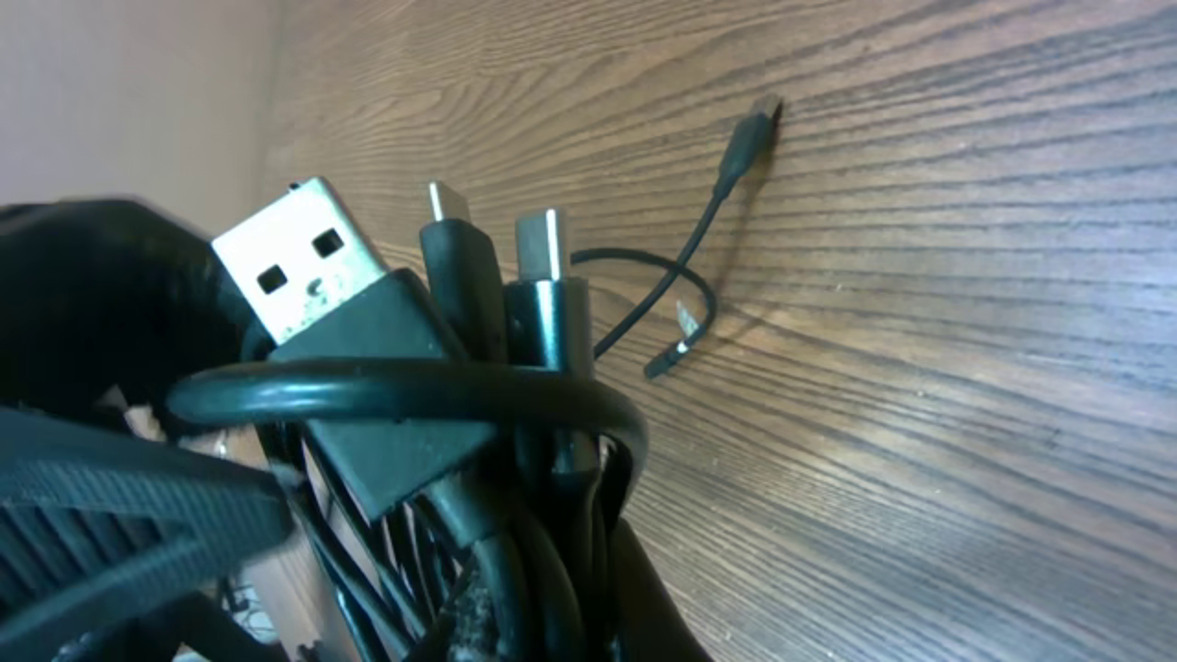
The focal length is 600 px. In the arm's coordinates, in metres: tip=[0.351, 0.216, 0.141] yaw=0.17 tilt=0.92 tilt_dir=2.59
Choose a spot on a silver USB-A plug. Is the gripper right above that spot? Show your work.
Silver USB-A plug: pixel (297, 254)
Spot straight below the gripper: (897, 472)
Offset right in the image: about -0.019 m
Offset up in the image: about 0.044 m
Image right, in the arm's axes = (cos(yaw), sin(yaw)) = (cos(0.17), sin(0.17)) = (0.986, 0.169)
Image up, in the arm's axes = (-sin(yaw), cos(yaw)) = (-0.169, 0.986)
Move = offset right * image right + offset up * image up = -0.019 * (0.986, 0.169) + 0.044 * (-0.169, 0.986) = (-0.026, 0.040) m
Goal = tip + move = (0.351, 0.216) + (-0.026, 0.040) = (0.325, 0.256) m
Length of the move = sqrt((-0.026)^2 + 0.040^2) = 0.048 m
Lined up (within 0.02 m)? 0.048 >= 0.02, so no
